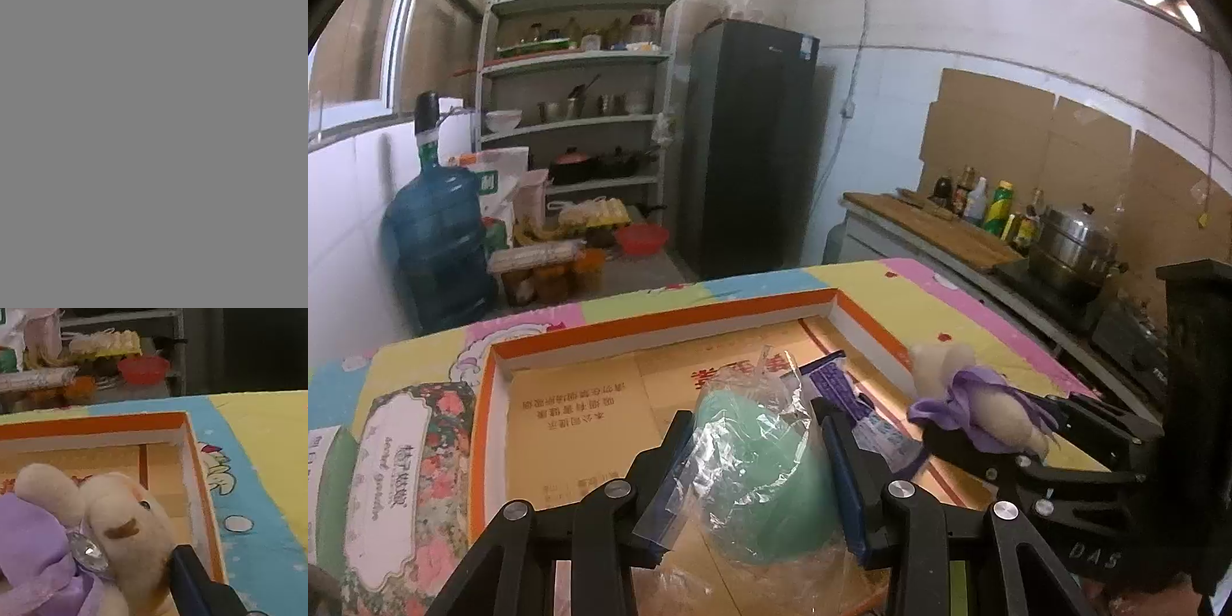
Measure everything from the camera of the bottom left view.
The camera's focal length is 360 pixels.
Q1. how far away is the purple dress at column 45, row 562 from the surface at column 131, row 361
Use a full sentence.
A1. distance from the surface at column 131, row 361 to the purple dress at column 45, row 562 is roughly 119.9 cm

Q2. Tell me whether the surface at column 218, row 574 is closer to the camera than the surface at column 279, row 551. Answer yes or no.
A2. Yes

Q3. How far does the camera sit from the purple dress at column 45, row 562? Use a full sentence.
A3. The image puts the purple dress at column 45, row 562 at a depth of 8.7 cm.

